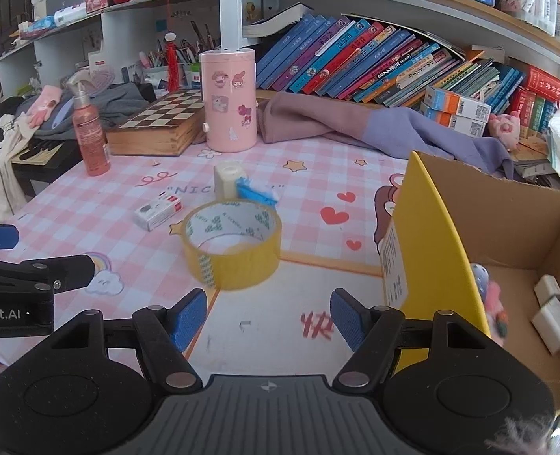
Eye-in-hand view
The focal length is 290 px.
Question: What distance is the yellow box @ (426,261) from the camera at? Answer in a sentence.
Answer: The photo places the yellow box @ (426,261) at a depth of 17.0 centimeters.

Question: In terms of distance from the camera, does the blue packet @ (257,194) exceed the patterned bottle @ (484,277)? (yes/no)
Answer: yes

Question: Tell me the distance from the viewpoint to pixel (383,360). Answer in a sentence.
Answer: Pixel (383,360) is at a depth of 6.3 centimeters.

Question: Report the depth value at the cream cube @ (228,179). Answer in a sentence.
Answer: The cream cube @ (228,179) appears at a camera distance of 29.7 centimeters.

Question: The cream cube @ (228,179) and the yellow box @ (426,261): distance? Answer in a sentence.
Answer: The real-world distance between the cream cube @ (228,179) and the yellow box @ (426,261) is approximately 20.7 centimeters.

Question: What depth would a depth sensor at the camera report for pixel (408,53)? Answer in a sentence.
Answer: The range from the camera to pixel (408,53) is 48.8 centimeters.

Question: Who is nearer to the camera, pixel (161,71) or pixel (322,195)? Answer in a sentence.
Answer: Of pixel (161,71) and pixel (322,195), the camera is closer to pixel (322,195).

